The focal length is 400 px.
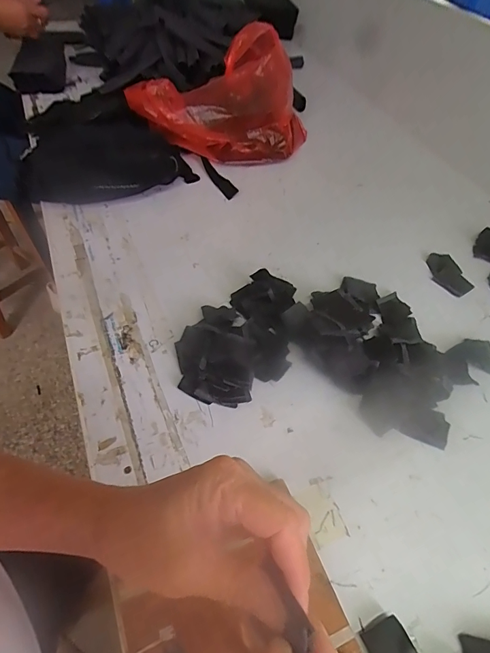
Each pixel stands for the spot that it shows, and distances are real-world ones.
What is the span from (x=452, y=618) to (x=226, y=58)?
2.821ft

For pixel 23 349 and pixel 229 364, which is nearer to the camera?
pixel 229 364

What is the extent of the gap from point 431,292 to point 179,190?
49.2 cm

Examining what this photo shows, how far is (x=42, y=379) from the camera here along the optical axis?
53.48 inches

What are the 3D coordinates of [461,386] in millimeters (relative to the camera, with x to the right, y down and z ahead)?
(280, 77, 516)

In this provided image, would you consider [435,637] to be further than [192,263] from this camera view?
No

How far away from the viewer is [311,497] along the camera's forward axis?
1.388ft

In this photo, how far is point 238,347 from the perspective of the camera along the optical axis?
509 millimetres

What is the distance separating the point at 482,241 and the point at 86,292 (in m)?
0.69

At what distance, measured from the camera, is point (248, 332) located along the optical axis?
20.89 inches

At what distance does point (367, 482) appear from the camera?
0.44 metres

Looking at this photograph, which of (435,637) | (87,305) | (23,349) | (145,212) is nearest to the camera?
(435,637)

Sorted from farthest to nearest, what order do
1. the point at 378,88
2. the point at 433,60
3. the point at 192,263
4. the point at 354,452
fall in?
the point at 378,88 → the point at 433,60 → the point at 192,263 → the point at 354,452

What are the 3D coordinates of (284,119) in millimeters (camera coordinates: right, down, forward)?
(81, -431, 828)

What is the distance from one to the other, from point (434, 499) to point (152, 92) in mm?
769

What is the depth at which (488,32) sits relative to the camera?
749 mm

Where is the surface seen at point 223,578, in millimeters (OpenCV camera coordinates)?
(-10, 117, 185)

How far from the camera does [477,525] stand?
16.55 inches

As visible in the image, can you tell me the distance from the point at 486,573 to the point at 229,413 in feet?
1.00

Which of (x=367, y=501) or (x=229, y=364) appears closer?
(x=367, y=501)

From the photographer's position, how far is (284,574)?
0.578 feet

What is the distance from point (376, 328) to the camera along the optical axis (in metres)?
0.57

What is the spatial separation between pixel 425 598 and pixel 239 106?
0.80 m
